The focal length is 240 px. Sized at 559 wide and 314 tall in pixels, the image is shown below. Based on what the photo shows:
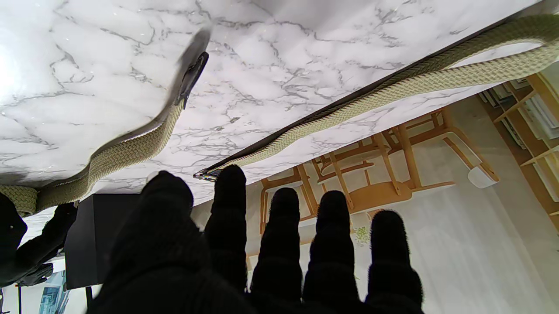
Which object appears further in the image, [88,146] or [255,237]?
[255,237]

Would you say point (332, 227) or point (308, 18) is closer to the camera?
point (332, 227)

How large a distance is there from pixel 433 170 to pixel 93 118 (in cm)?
66.0

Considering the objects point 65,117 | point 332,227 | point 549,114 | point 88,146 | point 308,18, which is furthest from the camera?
point 549,114

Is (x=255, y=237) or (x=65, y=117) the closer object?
(x=65, y=117)

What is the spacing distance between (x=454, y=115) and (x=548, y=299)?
415mm

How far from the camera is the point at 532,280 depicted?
0.45 meters

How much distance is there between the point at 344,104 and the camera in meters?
0.29

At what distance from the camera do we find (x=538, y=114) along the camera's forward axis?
52.7cm

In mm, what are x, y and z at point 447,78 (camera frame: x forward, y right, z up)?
(235, 172, 88)

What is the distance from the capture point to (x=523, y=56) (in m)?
0.20

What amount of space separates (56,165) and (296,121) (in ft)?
0.96

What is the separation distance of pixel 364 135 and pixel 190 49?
14.14 inches

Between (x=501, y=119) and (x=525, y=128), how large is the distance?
4.9cm

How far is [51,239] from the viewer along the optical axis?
30.1cm

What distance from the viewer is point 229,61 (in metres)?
0.18

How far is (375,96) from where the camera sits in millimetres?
267

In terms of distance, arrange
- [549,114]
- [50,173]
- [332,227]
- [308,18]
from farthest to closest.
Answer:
[549,114]
[50,173]
[308,18]
[332,227]

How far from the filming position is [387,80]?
0.858ft

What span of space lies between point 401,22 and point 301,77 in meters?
0.09

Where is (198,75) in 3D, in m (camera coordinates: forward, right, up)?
(0.174, -0.056, 0.067)

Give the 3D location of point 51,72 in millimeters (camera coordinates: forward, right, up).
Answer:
(153, -145, 62)

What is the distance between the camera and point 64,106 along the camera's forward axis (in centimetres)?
18.5
